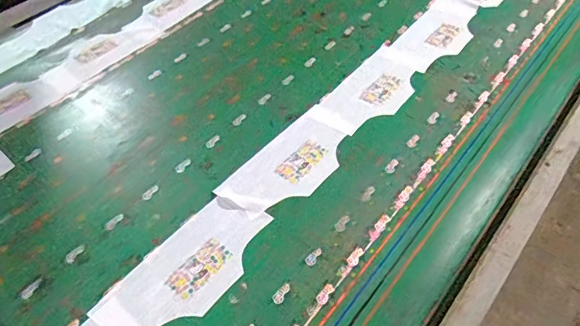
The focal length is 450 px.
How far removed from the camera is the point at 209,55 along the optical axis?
1026mm

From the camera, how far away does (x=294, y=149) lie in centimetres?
83.2

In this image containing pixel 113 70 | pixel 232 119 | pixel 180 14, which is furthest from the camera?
pixel 180 14

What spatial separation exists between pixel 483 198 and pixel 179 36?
764 millimetres

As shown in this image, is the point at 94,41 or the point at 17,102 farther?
the point at 94,41

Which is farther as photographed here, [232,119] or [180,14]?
[180,14]

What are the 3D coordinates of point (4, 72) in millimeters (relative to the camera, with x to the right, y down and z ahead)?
(-645, -206, 1015)

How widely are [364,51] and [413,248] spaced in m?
0.49

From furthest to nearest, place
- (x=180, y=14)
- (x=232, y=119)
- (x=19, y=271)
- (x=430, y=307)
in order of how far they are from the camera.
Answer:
(x=180, y=14) → (x=232, y=119) → (x=19, y=271) → (x=430, y=307)

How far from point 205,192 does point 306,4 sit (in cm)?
58.6

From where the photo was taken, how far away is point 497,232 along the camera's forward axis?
0.71 m

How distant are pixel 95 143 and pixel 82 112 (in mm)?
100

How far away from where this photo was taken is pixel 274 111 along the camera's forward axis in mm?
901

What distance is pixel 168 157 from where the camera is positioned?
833 millimetres

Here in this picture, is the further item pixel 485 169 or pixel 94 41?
pixel 94 41

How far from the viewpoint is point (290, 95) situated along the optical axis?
924 mm

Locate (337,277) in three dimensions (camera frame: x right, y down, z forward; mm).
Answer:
(71, 171, 671)

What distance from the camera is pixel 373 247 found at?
699mm

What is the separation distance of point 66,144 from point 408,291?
67.9cm

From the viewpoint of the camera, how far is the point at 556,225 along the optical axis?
171.6cm

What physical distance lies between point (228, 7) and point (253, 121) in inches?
16.28

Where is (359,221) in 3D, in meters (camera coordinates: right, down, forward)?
(0.113, 0.096, 0.732)

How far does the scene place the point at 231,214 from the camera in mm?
749
